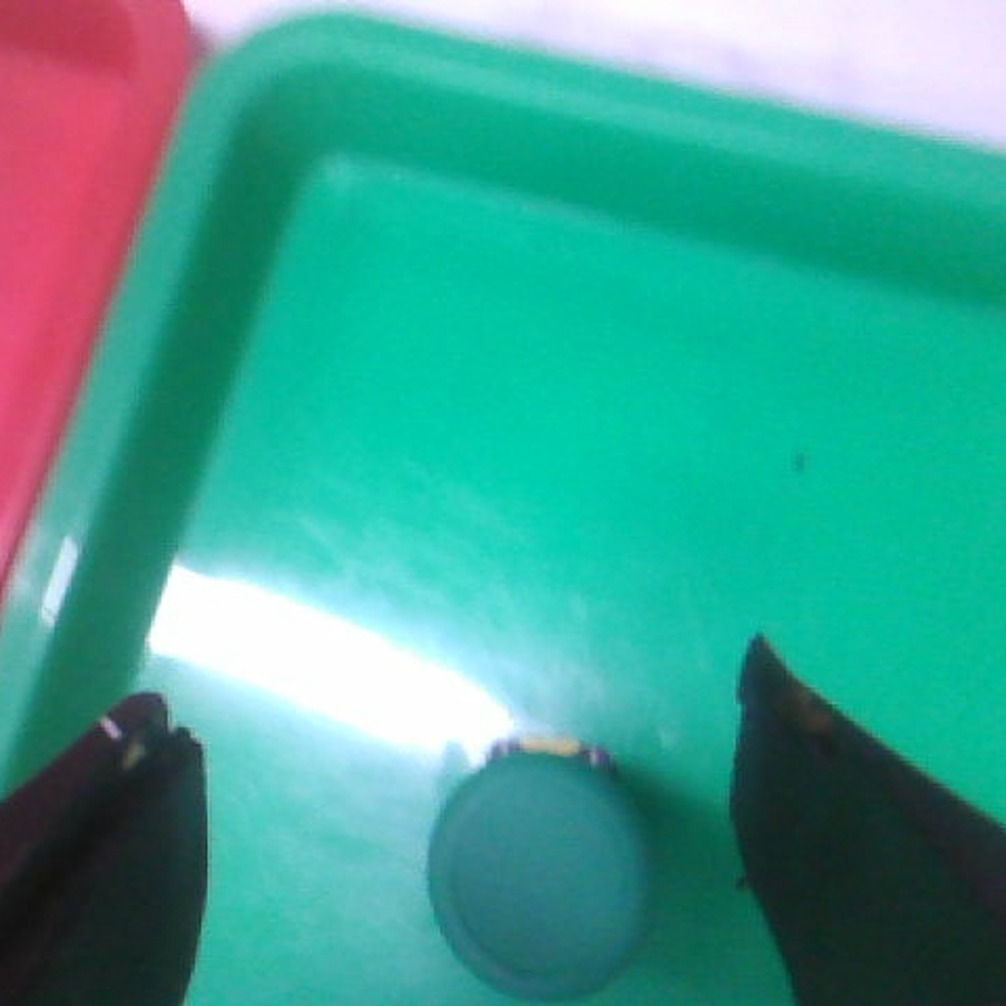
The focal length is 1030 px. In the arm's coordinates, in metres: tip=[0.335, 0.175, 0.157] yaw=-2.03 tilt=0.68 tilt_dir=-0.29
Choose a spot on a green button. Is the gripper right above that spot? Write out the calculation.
Green button: at (537, 858)
Spot straight below the gripper: (515, 776)
Error right in the image ≈ 0.003 m
Error up in the image ≈ -0.013 m
Image right, in the arm's axes = (cos(yaw), sin(yaw)) = (cos(-2.03), sin(-2.03)) = (-0.443, -0.896)
Image up, in the arm's axes = (-sin(yaw), cos(yaw)) = (0.896, -0.443)
Move = error right × image right + error up × image up = 0.003 × (-0.443, -0.896) + (-0.013) × (0.896, -0.443) = (-0.013, 0.003) m
New position = tip + move = (0.335, 0.175) + (-0.013, 0.003) = (0.322, 0.178) m
Length of the move = √((-0.013)² + 0.003²) = 0.013 m
Lined up (within 0.02 m)? 0.013 < 0.02, so yes
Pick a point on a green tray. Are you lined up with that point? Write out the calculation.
Green tray: at (522, 378)
Spot straight below the gripper: (515, 776)
Error right in the image ≈ 0.000 m
Error up in the image ≈ 0.098 m
Image right, in the arm's axes = (cos(yaw), sin(yaw)) = (cos(-2.03), sin(-2.03)) = (-0.443, -0.896)
Image up, in the arm's axes = (-sin(yaw), cos(yaw)) = (0.896, -0.443)
Move = error right × image right + error up × image up = 0.000 × (-0.443, -0.896) + 0.098 × (0.896, -0.443) = (0.088, -0.043) m
New position = tip + move = (0.335, 0.175) + (0.088, -0.043) = (0.423, 0.132) m
Length of the move = √(0.088² + (-0.043)²) = 0.098 m
Lined up (within 0.02 m)? 0.098 ≥ 0.02, so no
